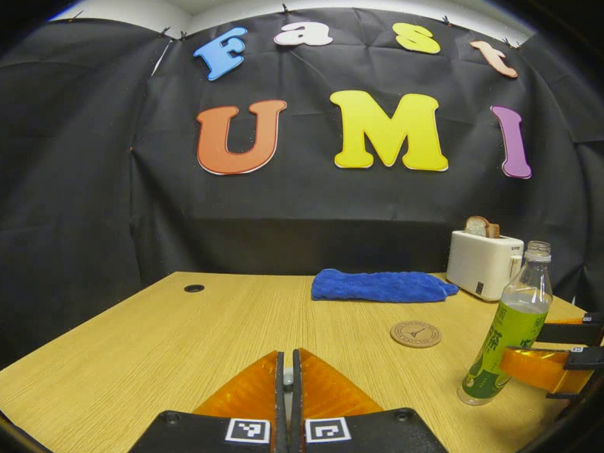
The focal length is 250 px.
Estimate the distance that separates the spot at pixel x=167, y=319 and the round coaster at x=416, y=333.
approx 43.9cm
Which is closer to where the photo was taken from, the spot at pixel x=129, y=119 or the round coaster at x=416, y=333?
The round coaster at x=416, y=333, by the look of it.
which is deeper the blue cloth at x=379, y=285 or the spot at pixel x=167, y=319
The blue cloth at x=379, y=285 is farther.
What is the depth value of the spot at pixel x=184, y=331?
34.1cm, roughly.
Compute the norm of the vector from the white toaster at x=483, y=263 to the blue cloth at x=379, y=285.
Somewhere around 25.4cm.
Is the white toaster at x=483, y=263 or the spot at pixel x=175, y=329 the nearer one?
Pretty sure it's the spot at pixel x=175, y=329.
